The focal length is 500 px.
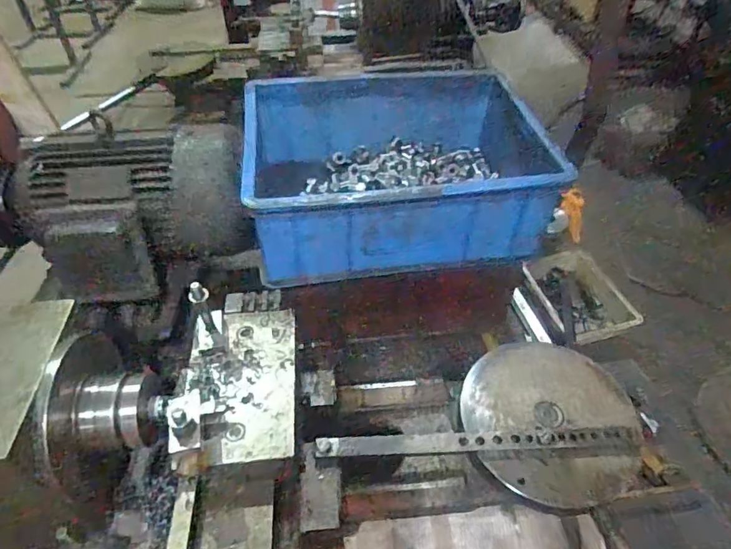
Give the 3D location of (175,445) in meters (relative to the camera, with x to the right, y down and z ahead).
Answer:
(-0.165, 0.148, 0.431)

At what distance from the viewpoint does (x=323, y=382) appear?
1.895ft

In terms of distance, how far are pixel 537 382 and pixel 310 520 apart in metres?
0.291

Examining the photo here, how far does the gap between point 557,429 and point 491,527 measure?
144 mm

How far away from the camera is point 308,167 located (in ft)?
2.646

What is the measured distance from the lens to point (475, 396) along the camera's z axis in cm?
55.4

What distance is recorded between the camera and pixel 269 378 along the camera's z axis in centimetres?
51.9

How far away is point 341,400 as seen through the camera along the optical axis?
58.1cm

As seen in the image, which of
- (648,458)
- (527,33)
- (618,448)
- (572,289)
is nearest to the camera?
(618,448)

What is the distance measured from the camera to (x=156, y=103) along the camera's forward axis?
4.532 ft

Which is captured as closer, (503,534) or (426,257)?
(503,534)

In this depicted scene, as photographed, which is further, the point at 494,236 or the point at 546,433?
the point at 494,236

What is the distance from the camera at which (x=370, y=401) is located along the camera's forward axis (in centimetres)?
58.2

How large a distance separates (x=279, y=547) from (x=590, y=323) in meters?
0.587

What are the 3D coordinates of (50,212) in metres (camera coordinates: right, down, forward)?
(-0.382, -0.075, 0.600)

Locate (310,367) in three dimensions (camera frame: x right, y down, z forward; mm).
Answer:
(-65, 110, 586)

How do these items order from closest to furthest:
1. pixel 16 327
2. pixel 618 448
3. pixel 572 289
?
pixel 16 327
pixel 618 448
pixel 572 289

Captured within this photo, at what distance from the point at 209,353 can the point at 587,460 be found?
1.355 ft

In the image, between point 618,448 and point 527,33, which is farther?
point 527,33

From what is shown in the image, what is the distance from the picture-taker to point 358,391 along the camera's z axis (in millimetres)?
585

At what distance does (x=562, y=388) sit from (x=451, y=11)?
0.982 m

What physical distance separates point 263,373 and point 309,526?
0.507 feet

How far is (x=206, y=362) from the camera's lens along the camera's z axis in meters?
0.533
